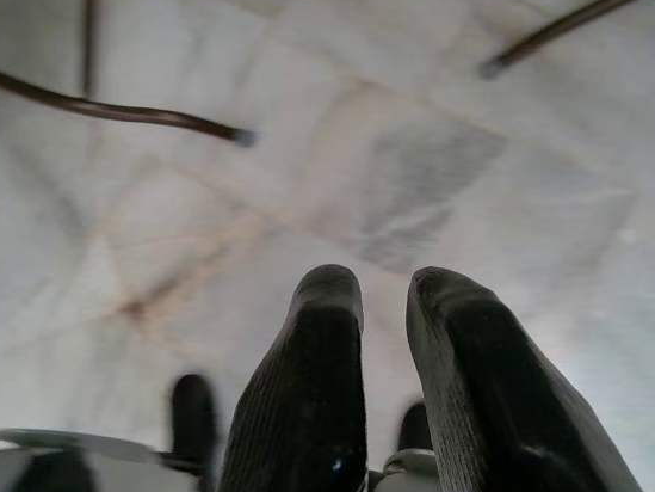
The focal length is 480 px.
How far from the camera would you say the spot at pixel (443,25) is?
The depth is 80.0 cm.
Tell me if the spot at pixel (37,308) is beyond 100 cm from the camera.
no
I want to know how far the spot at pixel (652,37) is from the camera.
I'd estimate 80.3 cm.
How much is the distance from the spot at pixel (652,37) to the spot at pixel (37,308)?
I get 108.8 cm.
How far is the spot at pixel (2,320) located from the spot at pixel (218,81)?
Just about 52.9 cm.
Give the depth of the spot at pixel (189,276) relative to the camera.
About 71.3 cm.
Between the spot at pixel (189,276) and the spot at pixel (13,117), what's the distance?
Best guess: 46.6 cm.
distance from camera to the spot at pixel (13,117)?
Roughly 84.2 cm from the viewpoint.
